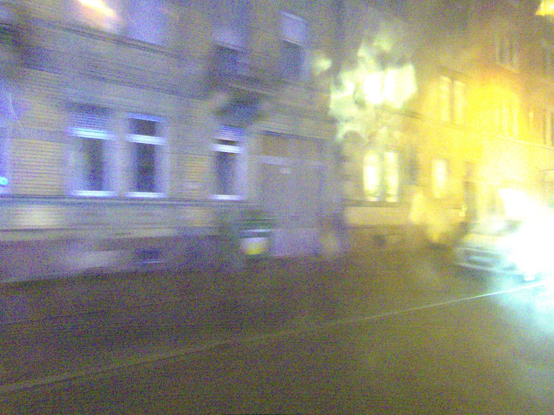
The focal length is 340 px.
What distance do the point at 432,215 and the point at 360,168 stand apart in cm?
468

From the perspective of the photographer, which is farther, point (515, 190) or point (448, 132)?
point (515, 190)

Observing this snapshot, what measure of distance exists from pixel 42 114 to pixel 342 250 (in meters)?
8.97

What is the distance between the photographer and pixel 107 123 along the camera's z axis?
7.92 m

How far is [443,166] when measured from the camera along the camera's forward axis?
15272mm

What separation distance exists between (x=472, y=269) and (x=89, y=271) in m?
9.16

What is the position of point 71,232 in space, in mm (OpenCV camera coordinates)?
(-4500, 518, 7273)

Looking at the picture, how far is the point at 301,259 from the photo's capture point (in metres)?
10.1

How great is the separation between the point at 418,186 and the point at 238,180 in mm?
7699

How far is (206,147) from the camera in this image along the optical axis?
356 inches

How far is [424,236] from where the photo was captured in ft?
46.1

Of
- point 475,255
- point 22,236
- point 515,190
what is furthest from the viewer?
point 515,190

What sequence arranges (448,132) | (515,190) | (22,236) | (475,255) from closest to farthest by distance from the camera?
1. (22,236)
2. (475,255)
3. (448,132)
4. (515,190)

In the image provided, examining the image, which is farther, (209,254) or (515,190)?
(515,190)

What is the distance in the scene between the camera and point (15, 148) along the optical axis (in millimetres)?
6813

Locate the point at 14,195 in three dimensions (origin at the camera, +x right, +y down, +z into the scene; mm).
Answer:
(-5318, -231, 6690)

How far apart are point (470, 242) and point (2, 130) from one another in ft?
36.3

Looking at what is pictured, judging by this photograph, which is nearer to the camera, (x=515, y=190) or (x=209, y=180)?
(x=209, y=180)

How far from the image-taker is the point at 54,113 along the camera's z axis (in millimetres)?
7164

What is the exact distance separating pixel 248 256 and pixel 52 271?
426 cm

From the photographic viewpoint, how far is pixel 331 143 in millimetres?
11429

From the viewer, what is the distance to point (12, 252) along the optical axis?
261 inches

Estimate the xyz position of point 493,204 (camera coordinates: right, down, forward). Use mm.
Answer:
(10693, -120, 17361)
